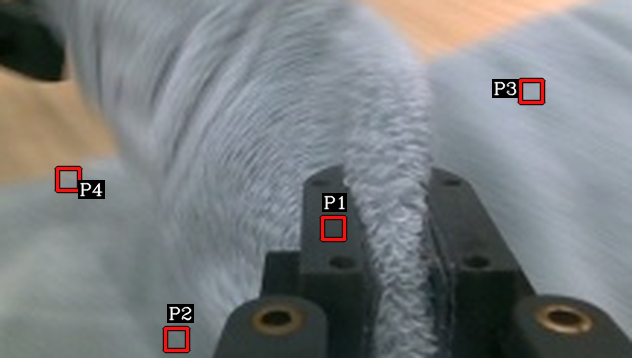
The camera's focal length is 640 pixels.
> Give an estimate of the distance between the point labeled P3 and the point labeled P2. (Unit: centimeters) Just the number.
17.4
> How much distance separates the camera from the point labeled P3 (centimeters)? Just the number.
26.7
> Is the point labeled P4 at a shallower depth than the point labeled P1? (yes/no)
No.
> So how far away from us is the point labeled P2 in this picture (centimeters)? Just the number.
21.3
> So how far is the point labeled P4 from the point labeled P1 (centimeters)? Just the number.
22.4
